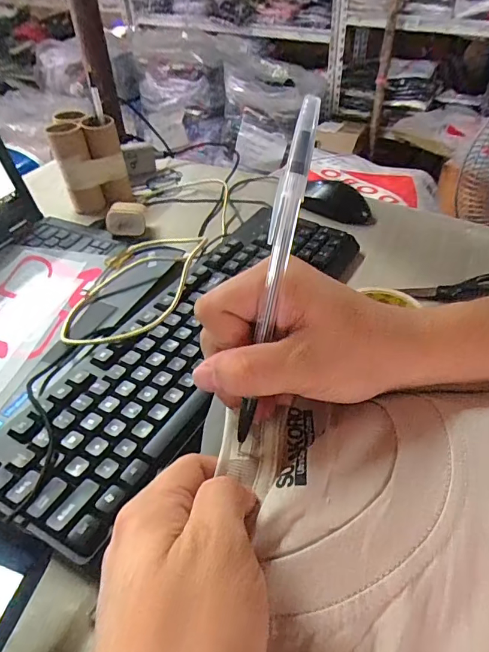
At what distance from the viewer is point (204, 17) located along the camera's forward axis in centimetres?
210.1

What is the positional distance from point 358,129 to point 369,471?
90.97 inches

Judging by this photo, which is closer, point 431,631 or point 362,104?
point 431,631

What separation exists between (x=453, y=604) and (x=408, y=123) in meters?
2.433

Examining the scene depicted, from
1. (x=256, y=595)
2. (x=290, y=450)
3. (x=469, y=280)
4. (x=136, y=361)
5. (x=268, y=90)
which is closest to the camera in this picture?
(x=256, y=595)

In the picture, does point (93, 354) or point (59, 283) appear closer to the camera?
point (93, 354)

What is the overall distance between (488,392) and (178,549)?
0.640 feet

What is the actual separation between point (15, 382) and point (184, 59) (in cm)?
203.9

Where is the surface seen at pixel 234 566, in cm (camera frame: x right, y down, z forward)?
(-0.3, 7.8, 13.7)

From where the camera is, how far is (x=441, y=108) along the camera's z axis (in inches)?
86.54

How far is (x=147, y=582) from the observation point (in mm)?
137

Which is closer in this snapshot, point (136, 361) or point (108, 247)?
point (136, 361)

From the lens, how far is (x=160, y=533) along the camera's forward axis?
0.499 feet

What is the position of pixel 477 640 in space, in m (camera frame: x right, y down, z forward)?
(0.087, 0.118, 0.149)

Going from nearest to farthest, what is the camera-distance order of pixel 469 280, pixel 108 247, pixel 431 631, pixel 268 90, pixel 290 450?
pixel 431 631 < pixel 290 450 < pixel 469 280 < pixel 108 247 < pixel 268 90

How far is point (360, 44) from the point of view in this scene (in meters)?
2.085

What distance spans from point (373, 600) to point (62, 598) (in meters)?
0.209

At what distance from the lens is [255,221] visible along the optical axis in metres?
0.557

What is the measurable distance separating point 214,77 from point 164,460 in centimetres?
210.9

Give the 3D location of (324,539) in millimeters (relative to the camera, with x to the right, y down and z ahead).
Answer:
(33, 88, 172)

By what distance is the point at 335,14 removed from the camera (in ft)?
6.276

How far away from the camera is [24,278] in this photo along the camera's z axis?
508 mm

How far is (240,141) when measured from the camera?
7.212 ft
